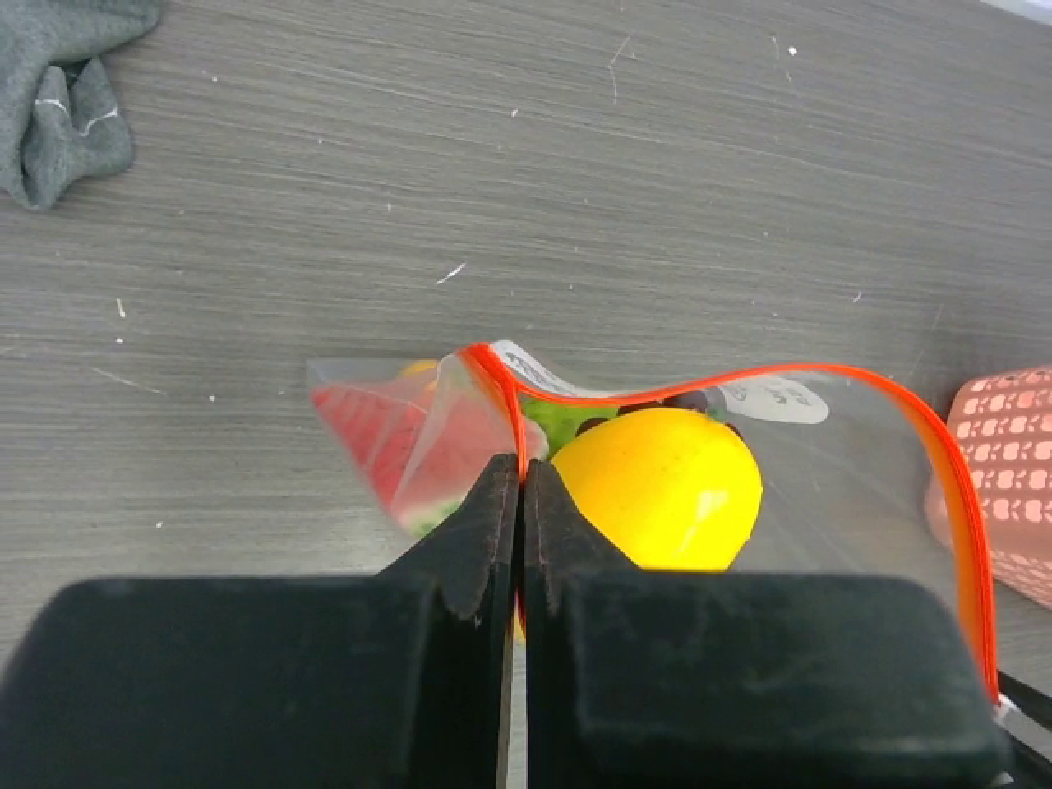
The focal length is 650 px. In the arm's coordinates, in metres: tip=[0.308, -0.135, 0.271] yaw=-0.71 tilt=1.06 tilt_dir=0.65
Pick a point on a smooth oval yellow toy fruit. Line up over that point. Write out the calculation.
Smooth oval yellow toy fruit: at (666, 480)
Spot straight below the gripper: (370, 479)
Error right in the image ≈ 0.062 m
Error up in the image ≈ -0.001 m
Image right, in the arm's axes = (cos(yaw), sin(yaw)) = (cos(-0.71), sin(-0.71)) = (0.758, -0.652)
Image up, in the arm's axes = (-sin(yaw), cos(yaw)) = (0.652, 0.758)
Move = error right × image right + error up × image up = 0.062 × (0.758, -0.652) + (-0.001) × (0.652, 0.758) = (0.046, -0.041) m
New position = tip + move = (0.308, -0.135) + (0.046, -0.041) = (0.354, -0.176) m
Length of the move = √(0.046² + (-0.041)²) = 0.062 m
Already lined up (within 0.02 m)? 0.062 ≥ 0.02, so no
